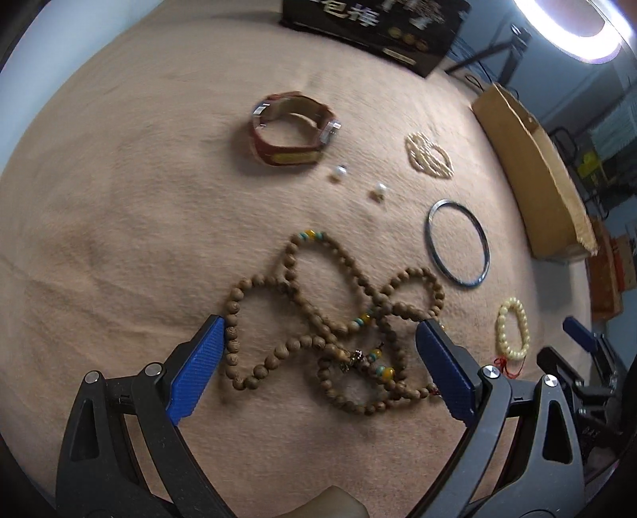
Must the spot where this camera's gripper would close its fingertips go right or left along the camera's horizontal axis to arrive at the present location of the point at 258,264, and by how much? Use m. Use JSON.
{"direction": "left", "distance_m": 0.031}

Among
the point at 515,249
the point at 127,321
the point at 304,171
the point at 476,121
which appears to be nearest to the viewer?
the point at 127,321

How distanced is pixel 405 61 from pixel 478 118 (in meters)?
0.13

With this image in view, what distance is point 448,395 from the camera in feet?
0.24

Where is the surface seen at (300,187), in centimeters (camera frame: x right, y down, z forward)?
(-1.2, -3.8, 14.3)

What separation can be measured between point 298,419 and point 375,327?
6.5 cm

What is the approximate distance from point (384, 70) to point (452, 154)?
0.14m

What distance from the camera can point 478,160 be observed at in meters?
0.22

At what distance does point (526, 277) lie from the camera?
18.4cm

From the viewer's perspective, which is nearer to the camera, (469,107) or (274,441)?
(274,441)

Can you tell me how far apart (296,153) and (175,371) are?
12.5 centimetres

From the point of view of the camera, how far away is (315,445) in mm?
99

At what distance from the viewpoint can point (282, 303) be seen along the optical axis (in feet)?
0.39

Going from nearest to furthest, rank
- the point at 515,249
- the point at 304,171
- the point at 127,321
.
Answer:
the point at 127,321
the point at 304,171
the point at 515,249

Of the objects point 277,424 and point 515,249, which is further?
point 515,249

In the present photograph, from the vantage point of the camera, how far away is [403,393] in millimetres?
117

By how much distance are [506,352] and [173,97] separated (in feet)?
1.11

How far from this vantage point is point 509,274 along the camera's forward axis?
6.90 inches

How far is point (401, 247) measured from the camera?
14.9 centimetres

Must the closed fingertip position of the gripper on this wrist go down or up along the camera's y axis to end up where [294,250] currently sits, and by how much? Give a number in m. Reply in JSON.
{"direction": "up", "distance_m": 0.036}

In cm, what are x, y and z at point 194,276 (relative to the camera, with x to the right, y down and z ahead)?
(-6.3, 1.2, 11.1)

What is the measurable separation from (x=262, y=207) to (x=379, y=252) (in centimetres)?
7.3

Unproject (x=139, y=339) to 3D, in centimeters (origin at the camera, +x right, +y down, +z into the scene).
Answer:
(-9.0, 4.4, 9.3)

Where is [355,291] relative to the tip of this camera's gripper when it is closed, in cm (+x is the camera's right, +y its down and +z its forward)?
(2.0, -1.3, 0.2)

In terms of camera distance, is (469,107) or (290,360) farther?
(469,107)

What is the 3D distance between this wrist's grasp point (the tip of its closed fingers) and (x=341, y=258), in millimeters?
34

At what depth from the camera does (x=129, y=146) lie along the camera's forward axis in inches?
4.67
